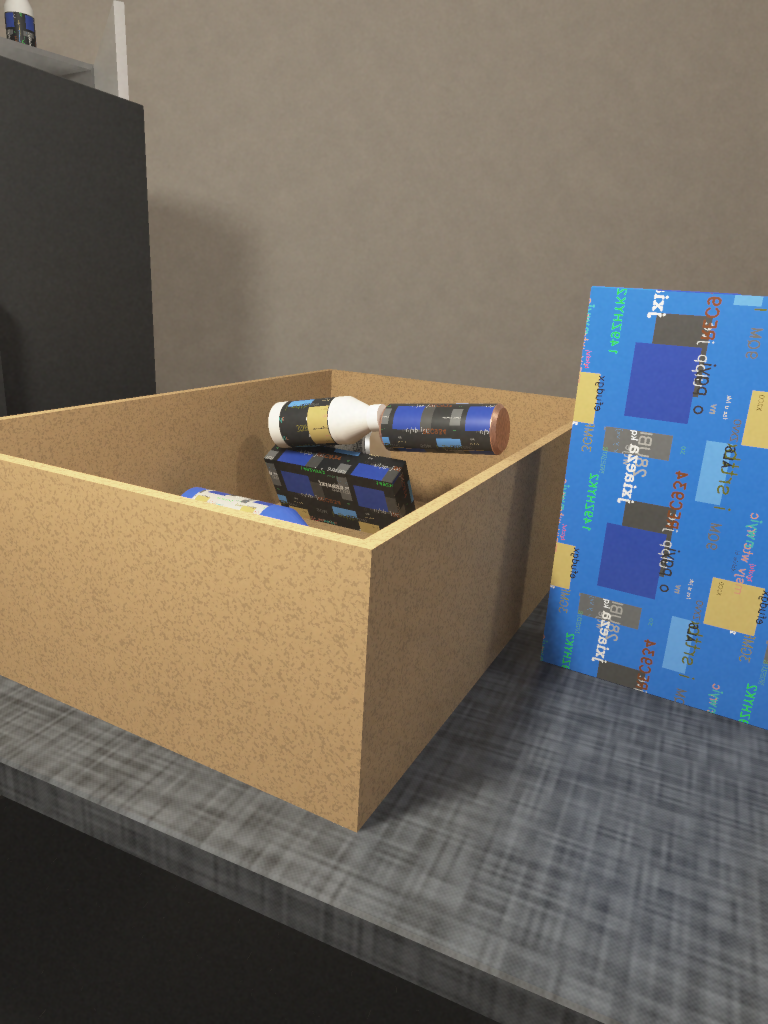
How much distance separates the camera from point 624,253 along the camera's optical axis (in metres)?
3.064

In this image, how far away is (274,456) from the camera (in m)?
0.856

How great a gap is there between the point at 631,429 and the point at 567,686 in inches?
8.06

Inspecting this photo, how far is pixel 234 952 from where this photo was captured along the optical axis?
118.6 cm

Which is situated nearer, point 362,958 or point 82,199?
point 362,958

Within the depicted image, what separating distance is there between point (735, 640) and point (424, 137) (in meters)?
2.746

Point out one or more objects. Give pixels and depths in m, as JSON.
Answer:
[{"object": "box", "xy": [341, 486], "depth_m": 0.828}, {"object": "can", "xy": [445, 428], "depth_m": 0.738}]

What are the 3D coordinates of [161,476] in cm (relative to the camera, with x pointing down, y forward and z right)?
(-3.8, 75.7, -23.6)

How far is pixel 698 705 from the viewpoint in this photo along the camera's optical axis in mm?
538

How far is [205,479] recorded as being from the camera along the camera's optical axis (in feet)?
2.692

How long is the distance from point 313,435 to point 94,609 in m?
0.393

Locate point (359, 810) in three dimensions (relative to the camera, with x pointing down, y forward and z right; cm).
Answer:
(16.6, 39.7, -1.4)

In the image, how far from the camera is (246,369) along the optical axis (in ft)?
9.610

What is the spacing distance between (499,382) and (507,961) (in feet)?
9.693

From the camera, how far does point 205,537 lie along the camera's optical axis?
398 mm

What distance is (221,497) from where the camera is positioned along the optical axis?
0.746m

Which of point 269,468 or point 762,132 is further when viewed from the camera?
point 762,132

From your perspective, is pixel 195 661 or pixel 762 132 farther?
pixel 762 132
